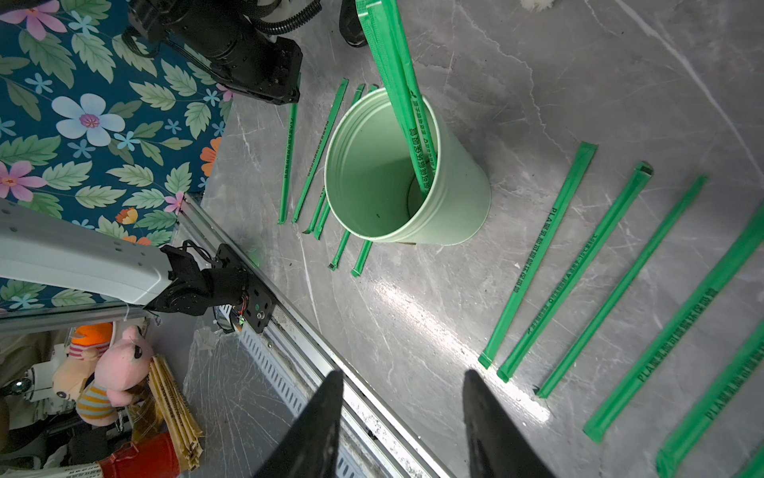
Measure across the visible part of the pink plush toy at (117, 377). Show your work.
True size ≈ 9.0 cm
Edges: (96, 366), (132, 386)
Size in the image = √((132 − 96)² + (386 − 366)²) = 41 px
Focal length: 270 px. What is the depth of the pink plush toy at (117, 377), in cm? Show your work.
Depth = focal length × true size / size in the image = 270 × 9.0 / 41 = 59.3 cm
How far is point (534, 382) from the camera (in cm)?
27.0
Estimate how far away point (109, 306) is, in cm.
64.7
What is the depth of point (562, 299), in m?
0.262
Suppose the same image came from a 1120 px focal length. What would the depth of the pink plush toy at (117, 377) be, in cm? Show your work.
Depth = focal length × true size / size in the image = 1120 × 9.0 / 41 = 245.9 cm
